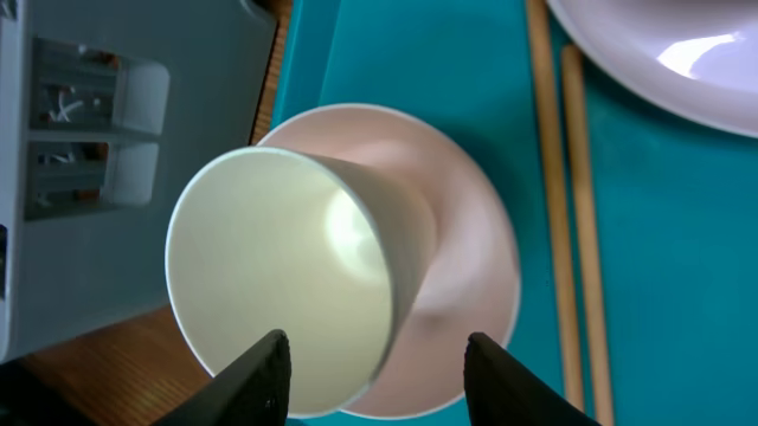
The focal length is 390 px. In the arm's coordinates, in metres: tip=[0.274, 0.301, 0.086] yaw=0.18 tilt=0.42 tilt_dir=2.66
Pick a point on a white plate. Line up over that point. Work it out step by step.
White plate: at (675, 46)
Where the gripper would land: (437, 261)
Offset right in the image ≈ 0.080 m
Offset up in the image ≈ 0.084 m
Image right, in the arm's axes = (cos(yaw), sin(yaw)) = (cos(0.18), sin(0.18)) = (0.984, 0.179)
Image up, in the arm's axes = (-sin(yaw), cos(yaw)) = (-0.179, 0.984)
Move = offset right × image right + offset up × image up = 0.080 × (0.984, 0.179) + 0.084 × (-0.179, 0.984) = (0.064, 0.097) m
Goal = tip + move = (0.274, 0.301) + (0.064, 0.097) = (0.338, 0.398) m
Distance to move = √(0.064² + 0.097²) = 0.116 m
Already lined up (within 0.02 m)? 0.116 ≥ 0.02, so no
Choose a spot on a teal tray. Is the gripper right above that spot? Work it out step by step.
Teal tray: at (422, 57)
Where the gripper would land: (437, 261)
Offset right in the image ≈ -0.012 m
Offset up in the image ≈ 0.087 m
Image right, in the arm's axes = (cos(yaw), sin(yaw)) = (cos(0.18), sin(0.18)) = (0.984, 0.179)
Image up, in the arm's axes = (-sin(yaw), cos(yaw)) = (-0.179, 0.984)
Move = offset right × image right + offset up × image up = -0.012 × (0.984, 0.179) + 0.087 × (-0.179, 0.984) = (-0.027, 0.083) m
Goal = tip + move = (0.274, 0.301) + (-0.027, 0.083) = (0.247, 0.384) m
Distance to move = √((-0.027)² + 0.083²) = 0.087 m
Lined up (within 0.02 m)? 0.087 ≥ 0.02, so no
